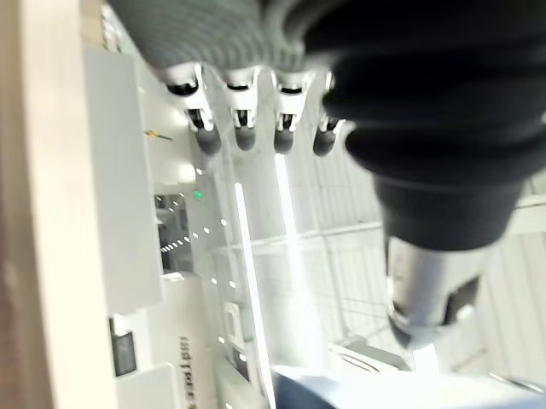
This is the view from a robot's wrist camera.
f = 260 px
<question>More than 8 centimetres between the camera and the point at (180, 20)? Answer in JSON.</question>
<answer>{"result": true}</answer>
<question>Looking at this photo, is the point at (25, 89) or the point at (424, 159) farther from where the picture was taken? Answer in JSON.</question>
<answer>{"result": "point at (25, 89)"}</answer>
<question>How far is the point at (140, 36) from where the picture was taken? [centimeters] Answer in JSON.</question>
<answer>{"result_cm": 12.8}</answer>
